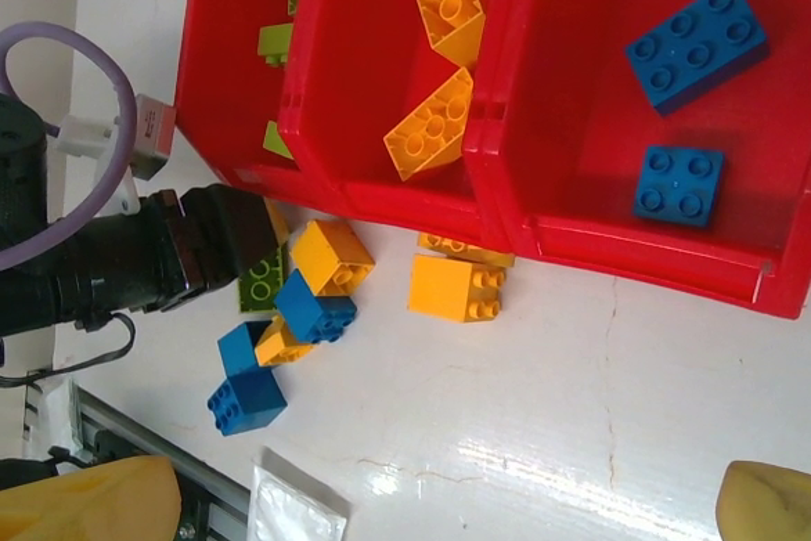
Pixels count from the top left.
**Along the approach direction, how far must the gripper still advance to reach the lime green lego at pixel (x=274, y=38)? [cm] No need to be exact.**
About 33 cm

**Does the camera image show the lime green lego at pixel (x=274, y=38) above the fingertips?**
Yes

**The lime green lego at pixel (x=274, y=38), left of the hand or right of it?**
Left

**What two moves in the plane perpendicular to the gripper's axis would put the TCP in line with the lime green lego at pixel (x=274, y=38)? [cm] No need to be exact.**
12 cm to the left / 6 cm up

